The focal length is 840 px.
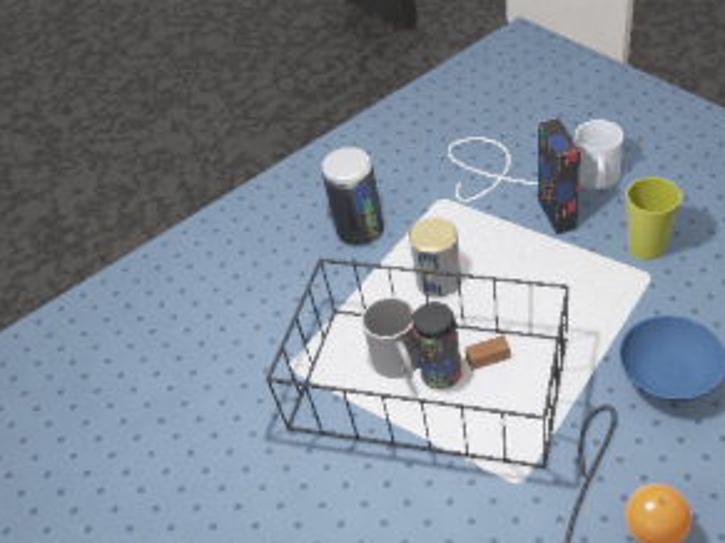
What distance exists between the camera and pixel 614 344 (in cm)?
118.4

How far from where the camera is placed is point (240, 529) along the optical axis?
1.082 metres

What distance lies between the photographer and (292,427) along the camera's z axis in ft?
3.837

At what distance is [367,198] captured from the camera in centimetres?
133.9

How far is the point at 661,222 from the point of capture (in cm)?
121.4

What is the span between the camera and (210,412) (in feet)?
4.004

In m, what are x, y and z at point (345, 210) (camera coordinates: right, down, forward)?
(-0.026, -0.096, 1.348)

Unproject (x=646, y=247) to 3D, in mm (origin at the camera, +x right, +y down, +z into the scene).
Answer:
(440, -37, 1262)

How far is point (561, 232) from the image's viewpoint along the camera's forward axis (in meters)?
1.354

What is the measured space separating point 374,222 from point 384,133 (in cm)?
29.6

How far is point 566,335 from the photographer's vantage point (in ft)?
3.905

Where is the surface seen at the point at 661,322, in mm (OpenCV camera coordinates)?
(426, 73, 1153)

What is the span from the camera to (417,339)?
111.2cm
